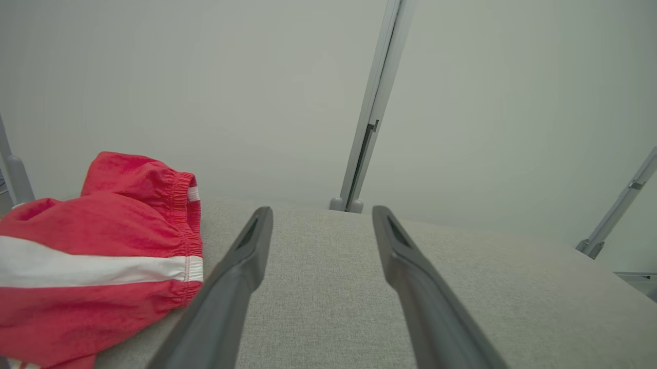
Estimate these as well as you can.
- Quick one: depth of the garment at (92, 246) (inches)? Return JSON.
- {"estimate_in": 7.1}
- More than 5 in between the camera and the spot at (107, 235)? Return JSON.
- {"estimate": true}
- Quick one: the spot at (457, 99) nearer the lens than the spot at (308, 288)? Return JSON.
- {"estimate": false}
- Give me the depth of the spot at (495, 251). Give it in inches. Return JSON.
- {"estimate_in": 18.1}
